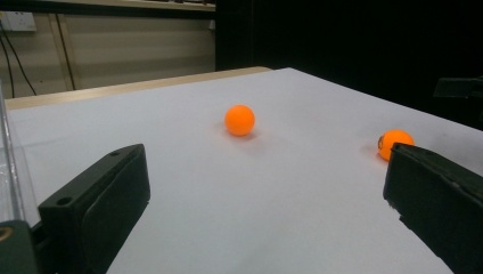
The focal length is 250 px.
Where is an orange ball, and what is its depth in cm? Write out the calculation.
Position in the image: (238, 117)
Opposite edges: (224, 120), (254, 120)
Apparent span = 254 - 224 = 30 px
Physical span ~ 3.7 cm
Distance = focal length * physical span / apparent span = 250 * 3.7 / 30 = 30.8 cm
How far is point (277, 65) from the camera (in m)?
1.20
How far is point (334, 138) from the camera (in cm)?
34.9
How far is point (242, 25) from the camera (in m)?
1.30
